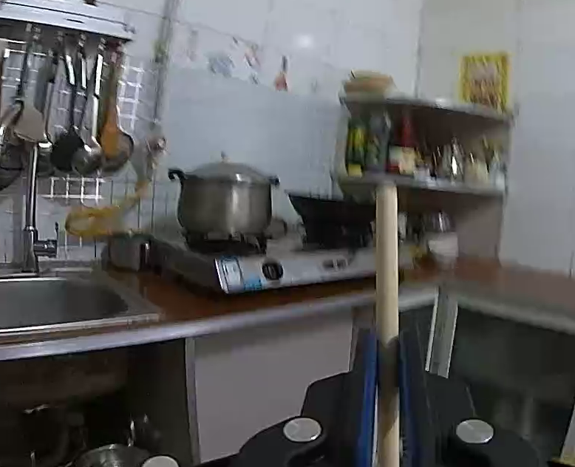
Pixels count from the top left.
Distance of the wooden chopstick seen at (x=387, y=278) from the lens? A rough figure will do. Write numbers in words. Twelve centimetres.
Seen from the camera, which is farther off, the spot at pixel (x=237, y=373) or the spot at pixel (x=499, y=290)? The spot at pixel (x=499, y=290).
Is the spot at pixel (x=319, y=31) less than 70 centimetres out from the lens? No.
